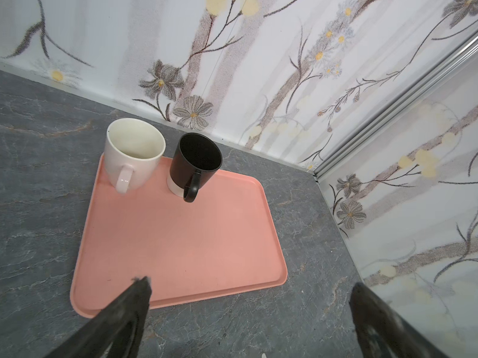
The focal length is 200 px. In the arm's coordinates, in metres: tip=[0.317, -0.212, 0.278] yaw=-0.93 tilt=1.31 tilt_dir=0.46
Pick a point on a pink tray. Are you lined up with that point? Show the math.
Pink tray: pixel (205, 248)
Going straight down, the gripper lands at: (124, 354)
Gap right in the image ≈ 0.084 m
Gap up in the image ≈ 0.151 m
Image right, in the arm's axes = (cos(yaw), sin(yaw)) = (cos(-0.93), sin(-0.93)) = (0.598, -0.802)
Image up, in the arm's axes = (-sin(yaw), cos(yaw)) = (0.802, 0.598)
Move = gap right * image right + gap up * image up = 0.084 * (0.598, -0.802) + 0.151 * (0.802, 0.598) = (0.171, 0.023) m
New position = tip + move = (0.317, -0.212) + (0.171, 0.023) = (0.488, -0.189) m
Distance to move = sqrt(0.171^2 + 0.023^2) = 0.173 m
Lined up (within 0.02 m)? 0.173 >= 0.02, so no
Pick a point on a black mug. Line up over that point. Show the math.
Black mug: pixel (185, 172)
Going straight down, the gripper lands at: (124, 354)
Gap right in the image ≈ -0.006 m, ignoring height (the point only appears right of the landing spot because of the viewpoint)
Gap up in the image ≈ 0.228 m
Image right, in the arm's axes = (cos(yaw), sin(yaw)) = (cos(-0.93), sin(-0.93)) = (0.598, -0.802)
Image up, in the arm's axes = (-sin(yaw), cos(yaw)) = (0.802, 0.598)
Move = gap right * image right + gap up * image up = -0.006 * (0.598, -0.802) + 0.228 * (0.802, 0.598) = (0.179, 0.141) m
New position = tip + move = (0.317, -0.212) + (0.179, 0.141) = (0.496, -0.071) m
Distance to move = sqrt(0.179^2 + 0.141^2) = 0.228 m
Lined up already (within 0.02 m)? 0.228 >= 0.02, so no
